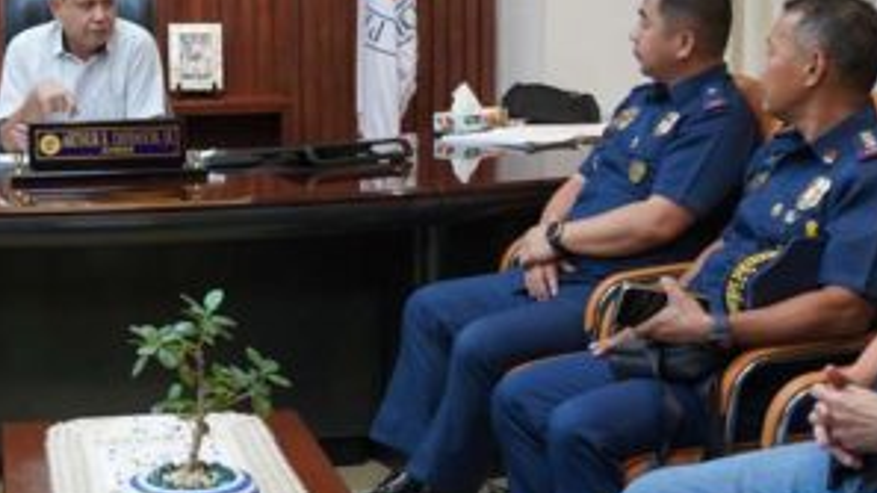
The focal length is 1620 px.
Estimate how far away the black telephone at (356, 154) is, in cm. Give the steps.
Opposite edges: (299, 155), (413, 147)
Real span parallel to the image plane ≈ 28.5 cm
Span in pixels = √((413 − 299)² + (155 − 147)²) = 114 px
Distance = focal length × real span / span in pixels = 1620 × 28.5 / 114 = 405.0 cm
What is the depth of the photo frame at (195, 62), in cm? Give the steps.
Opposite edges: (195, 22), (195, 94)
Real span parallel to the image plane ≈ 26.3 cm
Span in pixels = 94 − 22 = 72 px
Distance = focal length × real span / span in pixels = 1620 × 26.3 / 72 = 591.8 cm
